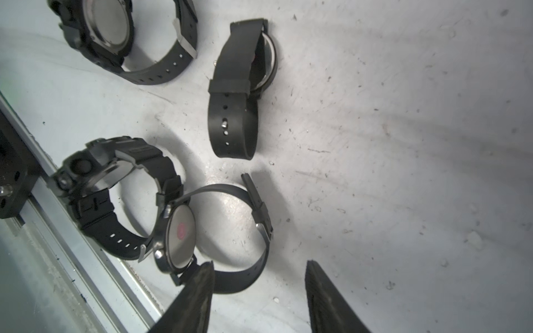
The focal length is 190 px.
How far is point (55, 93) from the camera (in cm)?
17.8
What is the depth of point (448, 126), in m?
0.10
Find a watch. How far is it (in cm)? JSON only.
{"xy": [247, 63], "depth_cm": 10.0}
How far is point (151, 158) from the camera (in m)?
0.12
